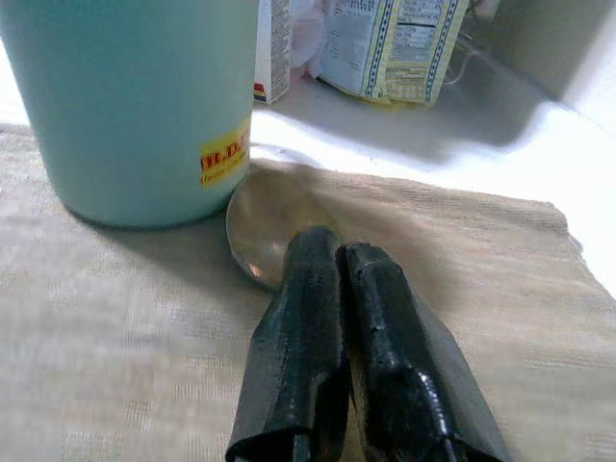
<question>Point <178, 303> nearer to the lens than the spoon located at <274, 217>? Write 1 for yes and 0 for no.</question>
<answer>1</answer>
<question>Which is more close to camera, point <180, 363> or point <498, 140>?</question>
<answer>Point <180, 363>.</answer>
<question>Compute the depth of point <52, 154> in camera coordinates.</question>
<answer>119 mm.</answer>
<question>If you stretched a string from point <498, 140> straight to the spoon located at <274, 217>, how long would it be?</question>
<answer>172 mm.</answer>
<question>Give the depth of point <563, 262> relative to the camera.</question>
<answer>143 mm.</answer>
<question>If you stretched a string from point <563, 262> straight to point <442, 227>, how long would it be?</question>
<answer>45 mm.</answer>
